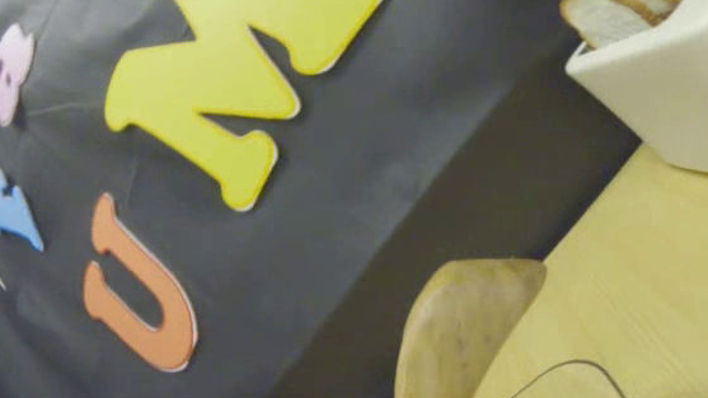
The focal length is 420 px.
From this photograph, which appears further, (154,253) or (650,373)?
(154,253)

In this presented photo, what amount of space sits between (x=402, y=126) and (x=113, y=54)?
0.458 meters

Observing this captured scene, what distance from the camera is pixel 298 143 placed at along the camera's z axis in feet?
1.637

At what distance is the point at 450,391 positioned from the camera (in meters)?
0.091

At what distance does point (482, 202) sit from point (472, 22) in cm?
23.7

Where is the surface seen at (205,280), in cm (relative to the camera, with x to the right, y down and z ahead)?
(-23.4, 13.1, 61.2)

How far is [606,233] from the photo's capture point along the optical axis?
0.420m

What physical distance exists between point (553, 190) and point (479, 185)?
93 mm

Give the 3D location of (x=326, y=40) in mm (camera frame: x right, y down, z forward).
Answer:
(-37, -203, 440)

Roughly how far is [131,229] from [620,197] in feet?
2.367

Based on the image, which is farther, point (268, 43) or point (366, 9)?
point (268, 43)

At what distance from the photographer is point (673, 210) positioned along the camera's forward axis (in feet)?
1.088

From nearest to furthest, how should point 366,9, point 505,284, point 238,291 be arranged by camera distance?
1. point 505,284
2. point 366,9
3. point 238,291

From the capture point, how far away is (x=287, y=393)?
2.165 ft

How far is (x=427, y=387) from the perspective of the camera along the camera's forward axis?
9.2cm

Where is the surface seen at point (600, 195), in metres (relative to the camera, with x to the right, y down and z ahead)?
(0.321, -0.019, 0.487)

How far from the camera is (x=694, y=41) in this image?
0.178 meters

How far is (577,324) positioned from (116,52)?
0.729 m

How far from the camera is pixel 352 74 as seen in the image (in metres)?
0.450

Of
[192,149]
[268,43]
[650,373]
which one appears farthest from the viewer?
[192,149]

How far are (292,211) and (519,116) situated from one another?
301mm

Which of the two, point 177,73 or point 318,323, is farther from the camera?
point 318,323

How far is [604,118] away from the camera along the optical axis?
1.370ft
